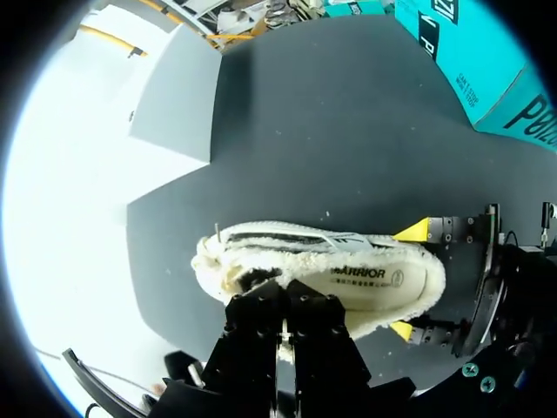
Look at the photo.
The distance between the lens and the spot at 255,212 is 22.9 cm.
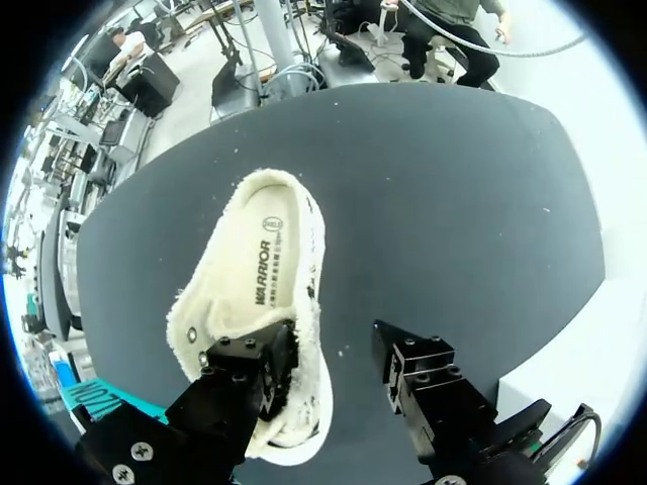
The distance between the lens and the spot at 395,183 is 18.9 cm.
